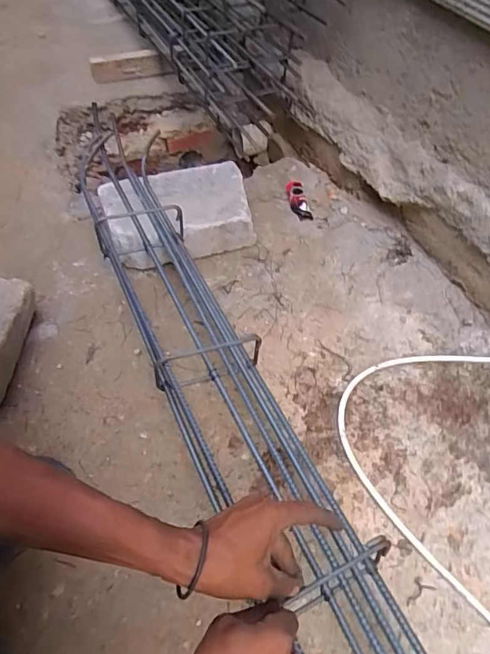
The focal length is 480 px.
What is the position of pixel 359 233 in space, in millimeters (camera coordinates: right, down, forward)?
(242, -197, 1002)

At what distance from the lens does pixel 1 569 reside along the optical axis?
0.599 meters

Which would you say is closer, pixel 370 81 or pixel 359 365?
pixel 359 365

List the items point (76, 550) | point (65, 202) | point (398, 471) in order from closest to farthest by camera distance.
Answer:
point (76, 550)
point (398, 471)
point (65, 202)

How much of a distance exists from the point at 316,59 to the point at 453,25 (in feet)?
1.501

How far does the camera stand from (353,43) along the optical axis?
1006mm

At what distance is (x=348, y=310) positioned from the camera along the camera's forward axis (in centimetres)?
88.3

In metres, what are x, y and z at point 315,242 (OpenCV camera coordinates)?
(0.149, -0.177, 1.006)

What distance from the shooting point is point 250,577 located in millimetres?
383

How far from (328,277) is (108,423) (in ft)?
1.610

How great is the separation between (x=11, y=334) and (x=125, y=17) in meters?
1.750

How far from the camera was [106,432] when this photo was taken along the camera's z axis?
712mm

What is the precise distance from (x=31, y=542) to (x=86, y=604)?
26.1cm

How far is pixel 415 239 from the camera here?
970 millimetres

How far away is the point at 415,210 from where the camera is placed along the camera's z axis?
3.108 feet

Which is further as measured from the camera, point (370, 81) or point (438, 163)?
point (370, 81)

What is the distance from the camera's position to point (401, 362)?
801 mm

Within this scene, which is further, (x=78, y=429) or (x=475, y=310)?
(x=475, y=310)

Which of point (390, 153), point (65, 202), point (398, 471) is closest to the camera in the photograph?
point (398, 471)

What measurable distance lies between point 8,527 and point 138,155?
1293mm

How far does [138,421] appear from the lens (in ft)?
2.365

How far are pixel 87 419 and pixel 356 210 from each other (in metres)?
0.708

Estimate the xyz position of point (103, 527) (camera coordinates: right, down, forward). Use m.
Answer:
(-0.107, 0.152, 0.372)
